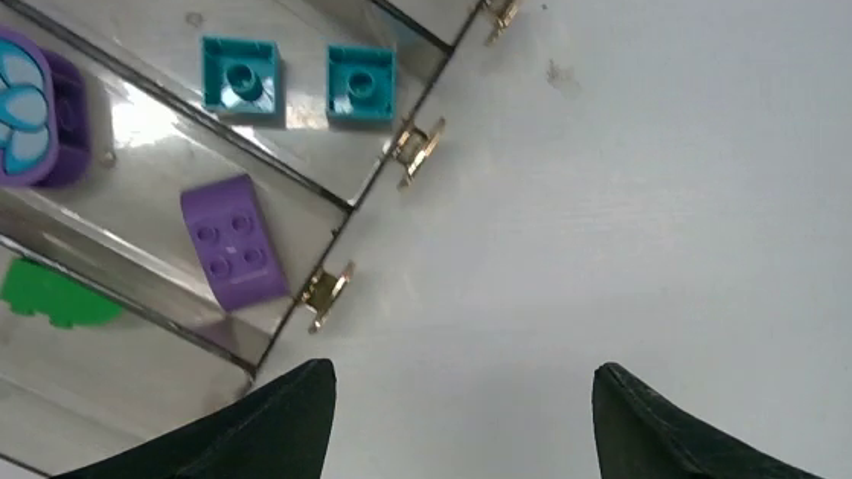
Suppose a pointer is wrongly resting on the purple brick located at column 232, row 243 instead of the cyan flower located at column 29, row 106. To fix it, should it slide right or left in the picture?

left

Which side of the image, right or left, is farther from the purple brick located at column 232, row 243?

right

In OpenGL-style texture coordinates with v = 0 at the bottom of the image, which has the smaller v, the purple brick located at column 232, row 243 or the cyan flower located at column 29, row 106?

the purple brick

If pixels are streamed from the bottom row upward, does the purple brick located at column 232, row 243 arrive before the cyan flower located at column 29, row 106?

yes

